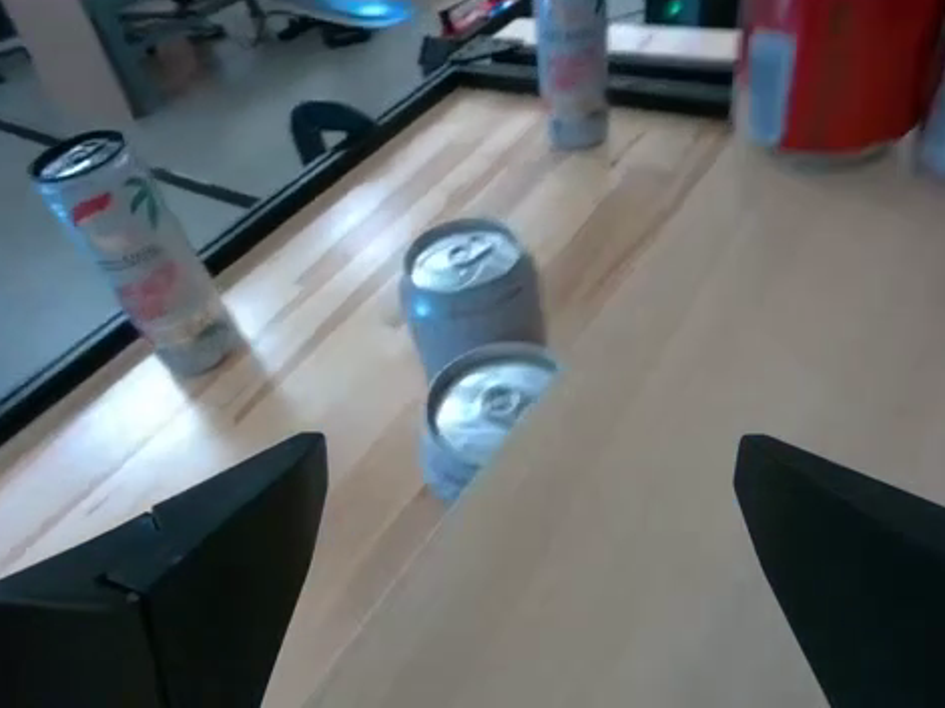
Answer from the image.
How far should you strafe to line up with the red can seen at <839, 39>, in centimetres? Right: 10.5 cm
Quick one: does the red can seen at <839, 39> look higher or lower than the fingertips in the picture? Higher
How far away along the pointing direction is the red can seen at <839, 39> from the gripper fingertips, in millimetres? About 132 mm
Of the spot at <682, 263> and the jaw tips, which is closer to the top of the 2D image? The spot at <682, 263>
